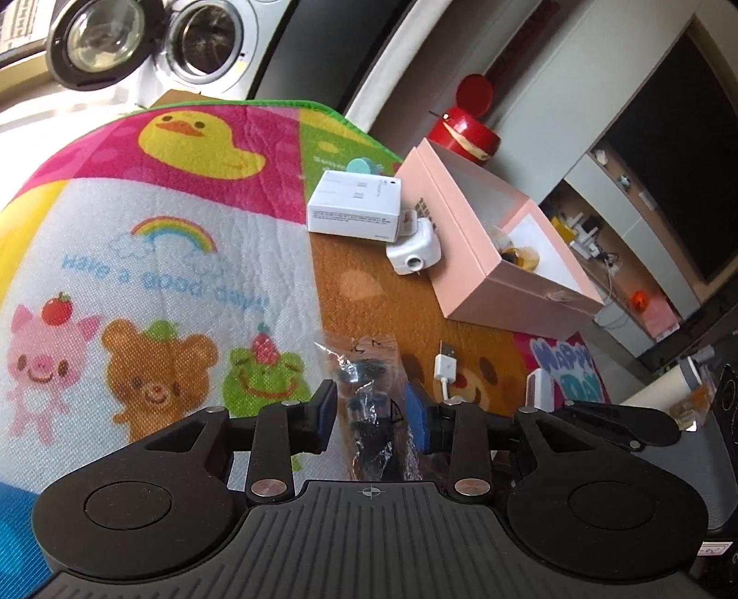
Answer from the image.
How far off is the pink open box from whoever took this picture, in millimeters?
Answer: Roughly 242 mm.
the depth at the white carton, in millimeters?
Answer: Roughly 240 mm.
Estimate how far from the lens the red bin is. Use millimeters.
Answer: Roughly 1101 mm.
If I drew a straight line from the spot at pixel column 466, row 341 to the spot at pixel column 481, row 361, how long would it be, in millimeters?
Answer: Roughly 20 mm.
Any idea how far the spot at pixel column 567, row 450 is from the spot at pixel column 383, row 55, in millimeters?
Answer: Roughly 1227 mm.
